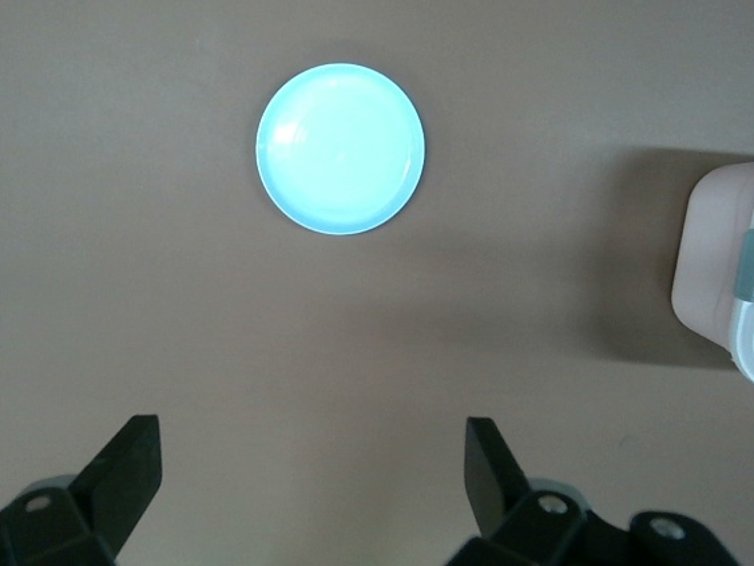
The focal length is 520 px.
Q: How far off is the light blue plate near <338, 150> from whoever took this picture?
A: 0.581 m
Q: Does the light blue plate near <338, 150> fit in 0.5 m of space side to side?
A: Yes
